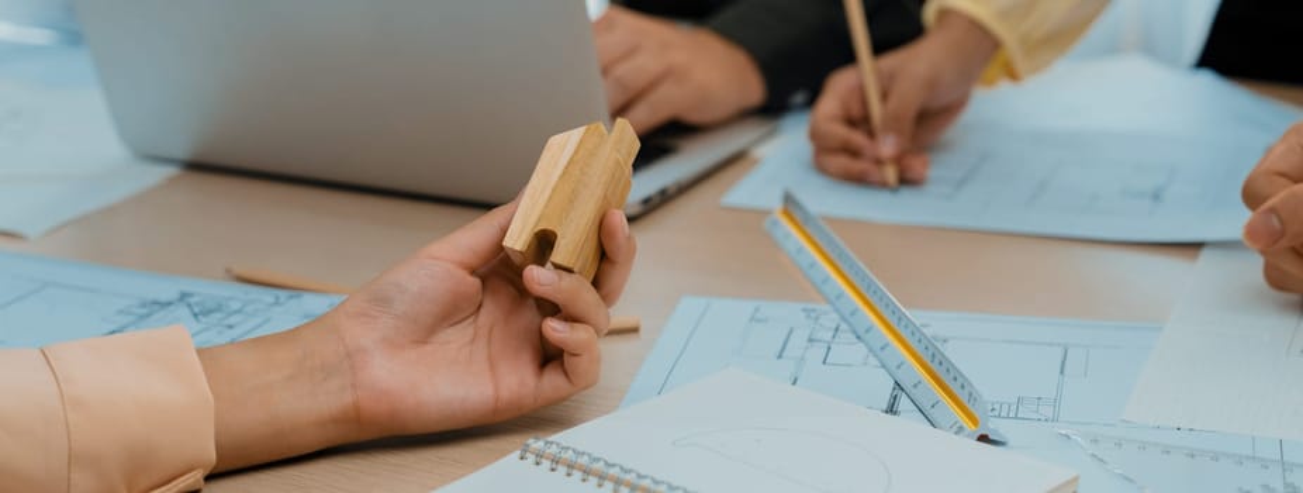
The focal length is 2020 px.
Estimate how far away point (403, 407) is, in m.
0.991
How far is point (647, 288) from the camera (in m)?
1.189
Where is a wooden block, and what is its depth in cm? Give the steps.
Position in the image: (573, 197)
Edge pixels: (524, 265), (621, 119)
Apparent span = sqrt((621 - 524)^2 + (265 - 119)^2) = 175 px
Actual span ≈ 8.5 cm
Distance from the camera = focal length * actual span / apparent span = 2020 * 8.5 / 175 = 98.1 cm
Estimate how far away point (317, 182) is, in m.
1.444
